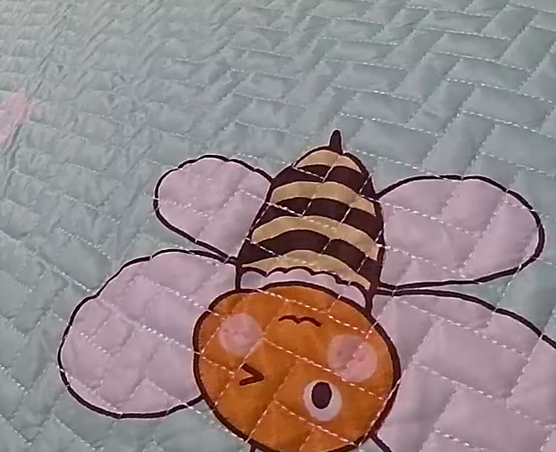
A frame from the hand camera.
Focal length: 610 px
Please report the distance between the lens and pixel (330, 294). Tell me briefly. 19.4 centimeters.
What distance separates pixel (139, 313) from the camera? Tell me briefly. Close to 21.9 centimeters.
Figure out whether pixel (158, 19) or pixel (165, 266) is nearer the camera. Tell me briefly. Pixel (165, 266), by the look of it.
